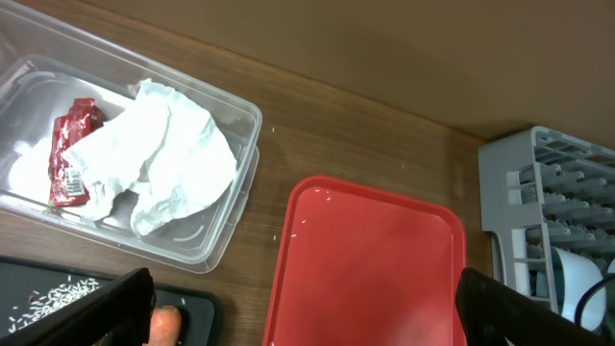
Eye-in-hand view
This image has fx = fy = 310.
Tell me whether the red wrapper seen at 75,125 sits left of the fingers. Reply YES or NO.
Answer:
YES
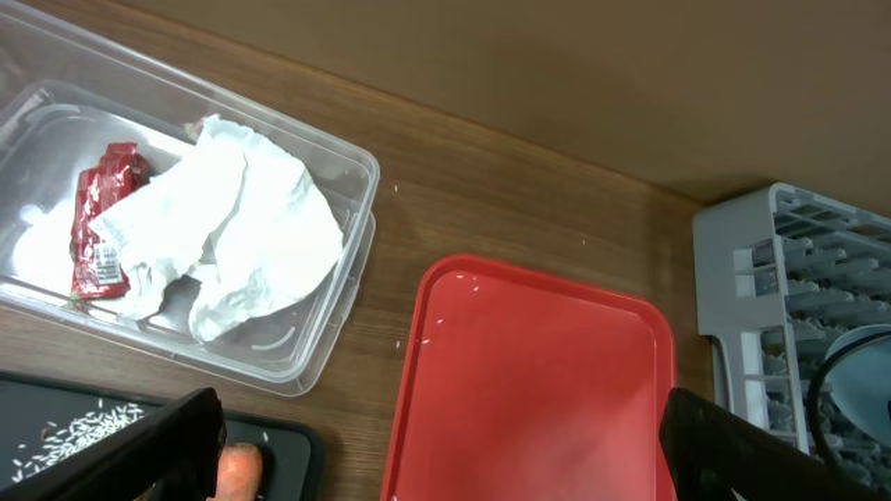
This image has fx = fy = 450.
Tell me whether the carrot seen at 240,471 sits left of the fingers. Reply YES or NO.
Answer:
YES
